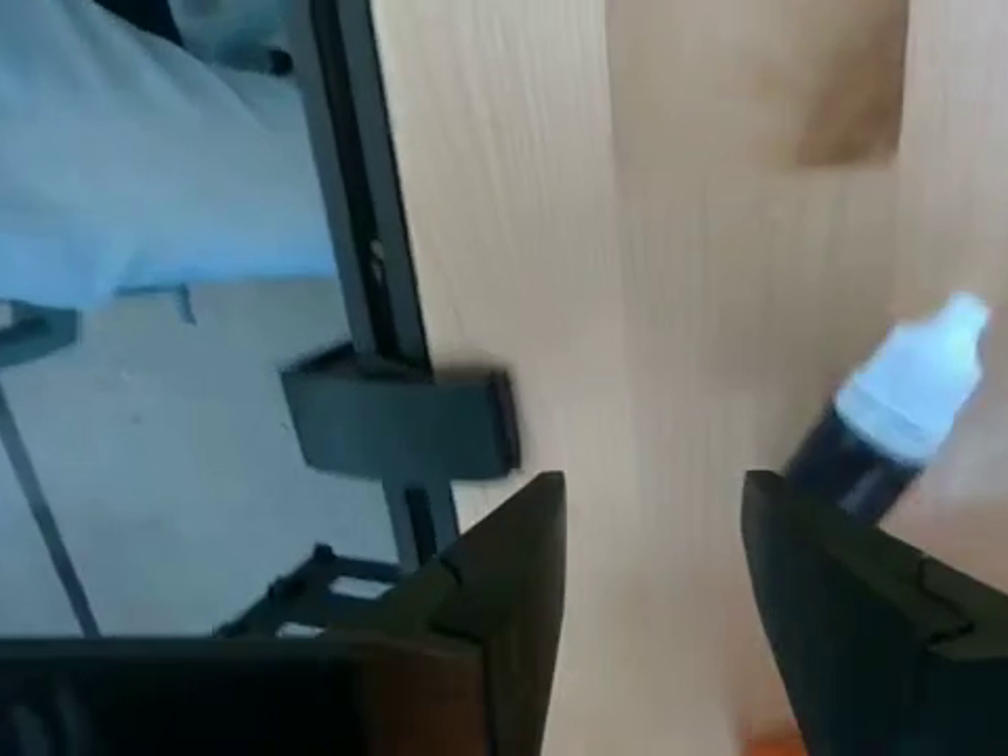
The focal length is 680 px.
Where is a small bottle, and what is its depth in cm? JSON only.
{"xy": [874, 439], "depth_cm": 10.7}
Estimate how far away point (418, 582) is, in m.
0.07
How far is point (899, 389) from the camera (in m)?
0.11
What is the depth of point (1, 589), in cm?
188.4
